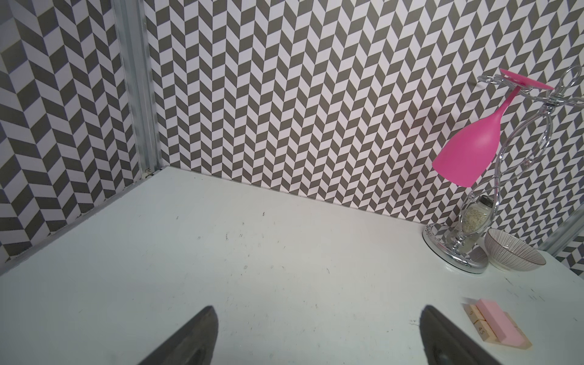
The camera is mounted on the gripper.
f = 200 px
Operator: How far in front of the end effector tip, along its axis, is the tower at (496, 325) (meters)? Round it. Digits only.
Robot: 0.13
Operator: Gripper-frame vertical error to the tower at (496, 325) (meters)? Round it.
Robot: down 0.21
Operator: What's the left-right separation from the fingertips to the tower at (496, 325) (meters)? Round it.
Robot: right 0.28
